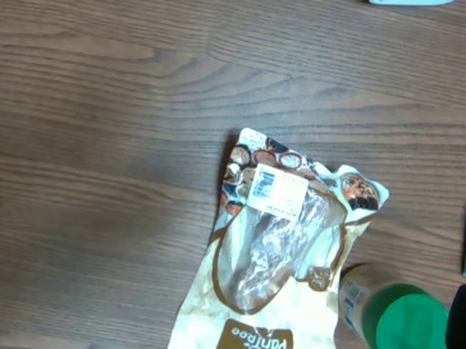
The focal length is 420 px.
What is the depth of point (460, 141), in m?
0.414
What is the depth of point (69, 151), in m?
0.384
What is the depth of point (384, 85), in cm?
40.5
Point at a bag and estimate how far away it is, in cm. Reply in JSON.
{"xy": [254, 330], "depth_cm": 37.5}
